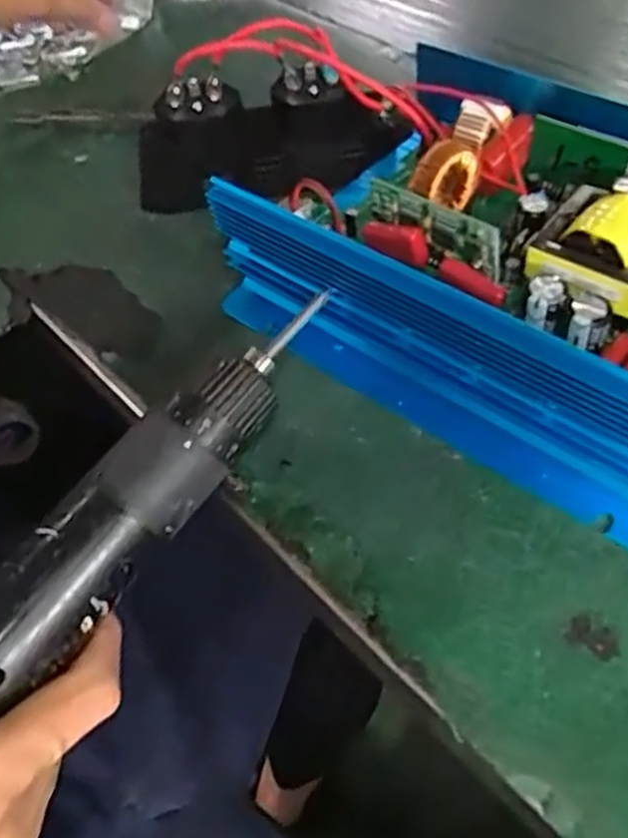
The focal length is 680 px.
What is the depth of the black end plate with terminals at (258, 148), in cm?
33.8
